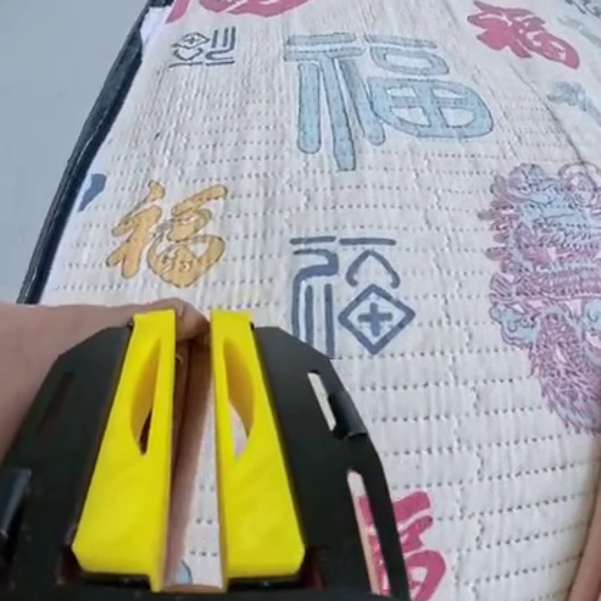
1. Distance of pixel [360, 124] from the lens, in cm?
40.2 cm
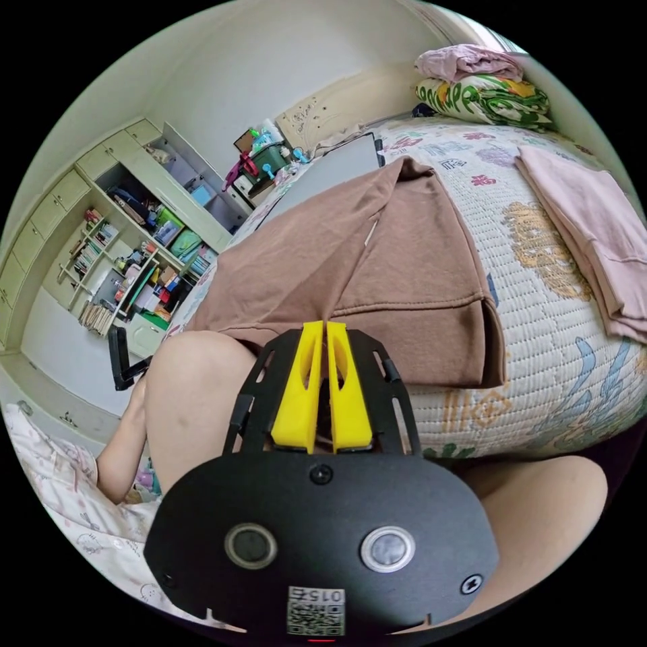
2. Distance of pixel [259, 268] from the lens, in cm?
51.8 cm
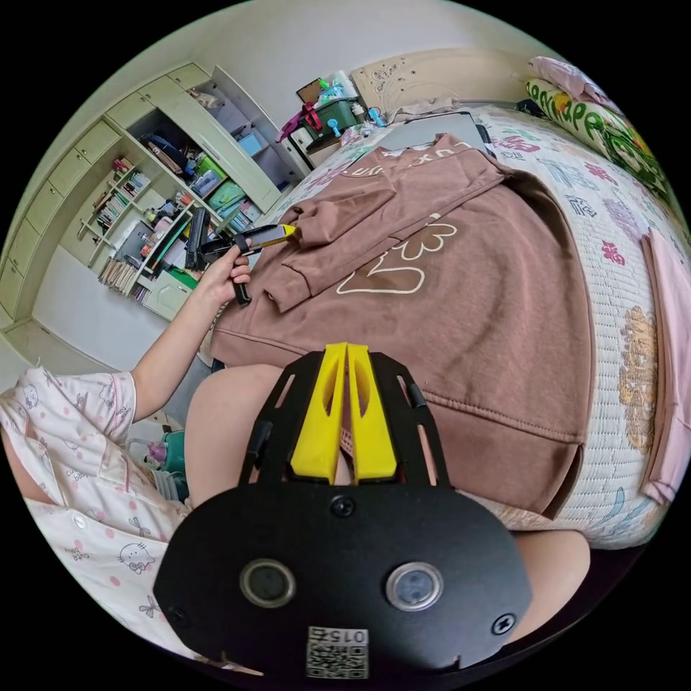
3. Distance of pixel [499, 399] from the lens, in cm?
20.2 cm
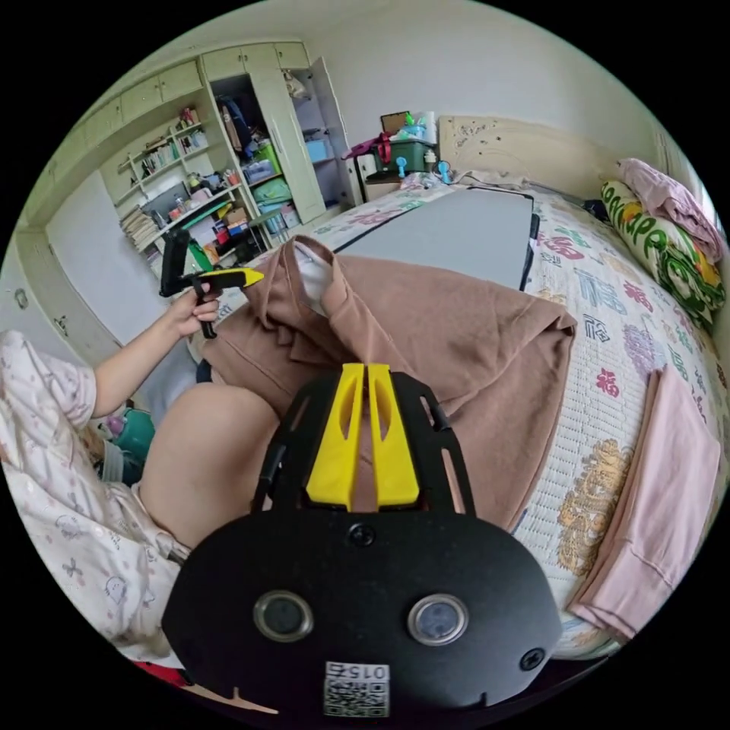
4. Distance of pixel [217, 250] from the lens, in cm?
300.8 cm
